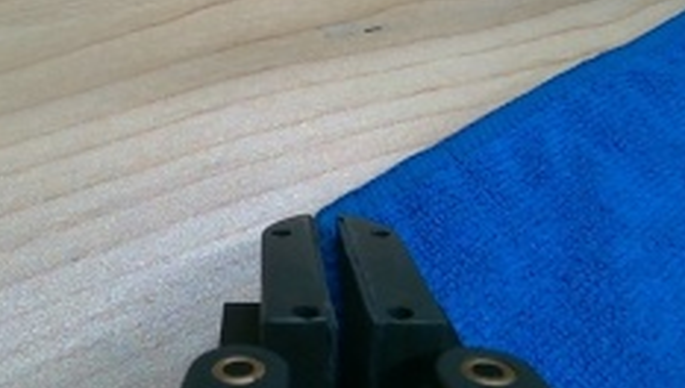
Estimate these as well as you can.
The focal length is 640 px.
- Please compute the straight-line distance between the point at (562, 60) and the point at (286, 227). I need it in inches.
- Roughly 4.7 inches.
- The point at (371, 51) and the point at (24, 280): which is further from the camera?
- The point at (371, 51).
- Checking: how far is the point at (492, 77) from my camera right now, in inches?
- Roughly 6.7 inches.
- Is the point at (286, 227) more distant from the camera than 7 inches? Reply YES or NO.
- NO.
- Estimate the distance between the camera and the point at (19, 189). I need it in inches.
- Roughly 4.2 inches.
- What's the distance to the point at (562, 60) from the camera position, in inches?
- Roughly 7.4 inches.
